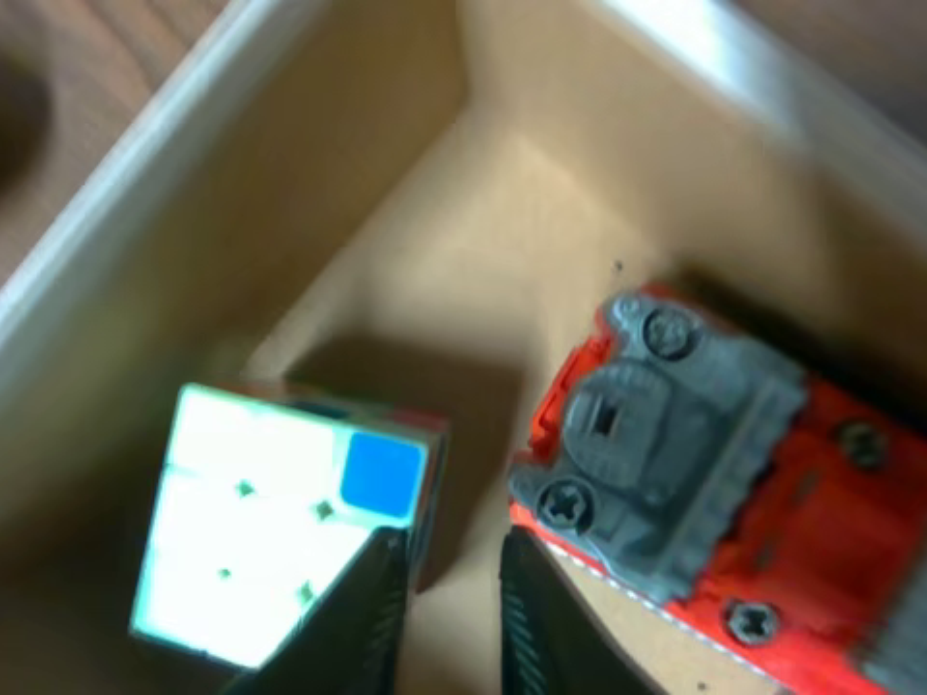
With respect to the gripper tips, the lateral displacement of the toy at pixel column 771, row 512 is 2in right.
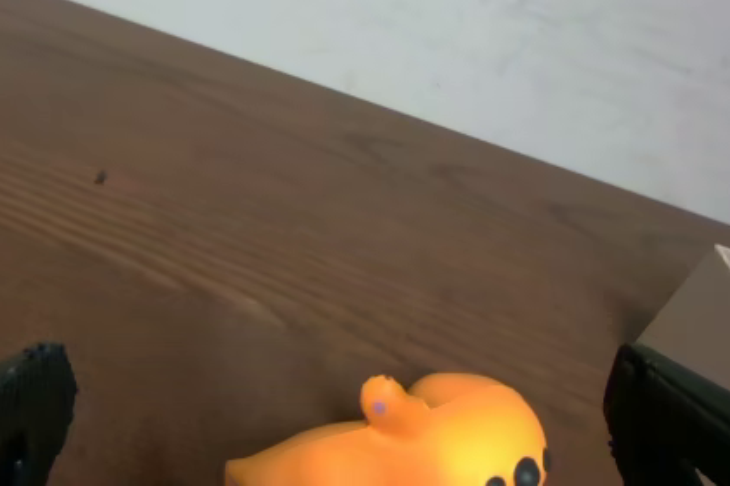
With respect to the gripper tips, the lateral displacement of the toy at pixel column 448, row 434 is 2in right.
